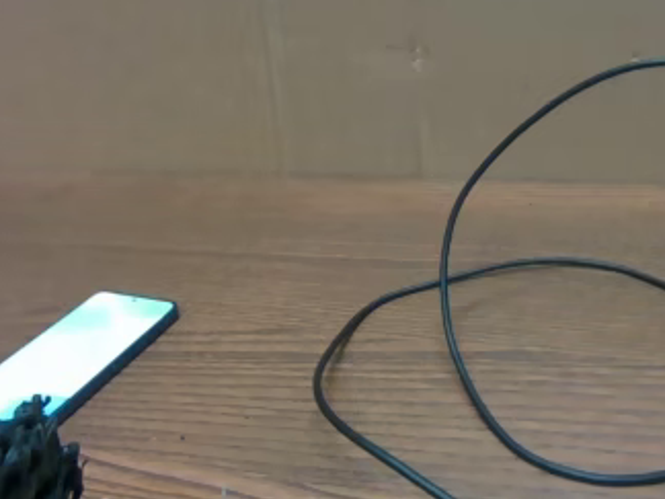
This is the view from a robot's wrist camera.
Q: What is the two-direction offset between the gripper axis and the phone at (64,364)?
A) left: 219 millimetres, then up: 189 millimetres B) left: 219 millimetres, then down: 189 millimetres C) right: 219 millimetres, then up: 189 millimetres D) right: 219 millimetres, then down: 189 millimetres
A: B) left: 219 millimetres, then down: 189 millimetres
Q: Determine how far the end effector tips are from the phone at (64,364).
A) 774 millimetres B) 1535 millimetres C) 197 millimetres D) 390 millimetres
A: D) 390 millimetres
